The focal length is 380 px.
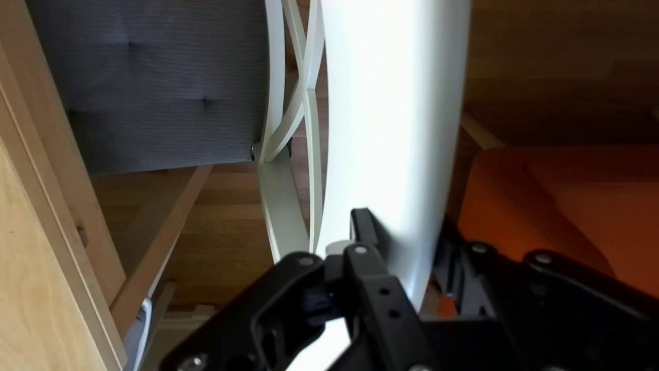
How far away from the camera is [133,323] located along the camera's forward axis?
51.6 centimetres

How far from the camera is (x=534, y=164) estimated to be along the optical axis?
27.96 inches

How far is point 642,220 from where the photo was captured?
631 mm

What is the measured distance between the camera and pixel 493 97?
1.036 meters

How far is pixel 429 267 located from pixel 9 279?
1.317 feet

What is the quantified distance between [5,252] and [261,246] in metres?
1.011

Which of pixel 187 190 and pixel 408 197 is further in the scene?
pixel 187 190

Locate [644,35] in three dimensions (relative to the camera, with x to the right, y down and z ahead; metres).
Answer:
(0.813, -0.396, 0.984)

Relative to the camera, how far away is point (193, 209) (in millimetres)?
1262

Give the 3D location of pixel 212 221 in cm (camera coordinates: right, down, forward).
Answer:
(-40.8, 11.4, 128.6)

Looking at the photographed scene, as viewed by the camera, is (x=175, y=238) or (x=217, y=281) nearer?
(x=175, y=238)

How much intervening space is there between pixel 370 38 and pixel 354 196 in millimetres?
67

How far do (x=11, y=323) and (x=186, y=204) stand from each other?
0.382 metres

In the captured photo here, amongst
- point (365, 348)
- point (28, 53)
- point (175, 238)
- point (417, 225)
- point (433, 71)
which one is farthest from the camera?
point (175, 238)

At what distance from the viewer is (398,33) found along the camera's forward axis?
11.5 cm

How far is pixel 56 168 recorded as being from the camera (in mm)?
344

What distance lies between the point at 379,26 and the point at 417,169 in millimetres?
48

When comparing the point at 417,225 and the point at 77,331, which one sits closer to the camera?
the point at 417,225

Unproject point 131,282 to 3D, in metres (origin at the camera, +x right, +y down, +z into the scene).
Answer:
(-0.275, 0.129, 0.517)

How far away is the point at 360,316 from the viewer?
101 mm

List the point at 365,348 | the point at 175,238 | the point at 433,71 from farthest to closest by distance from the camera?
the point at 175,238 > the point at 433,71 > the point at 365,348

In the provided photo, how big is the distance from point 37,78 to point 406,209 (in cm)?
35.1

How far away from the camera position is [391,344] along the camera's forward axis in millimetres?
76
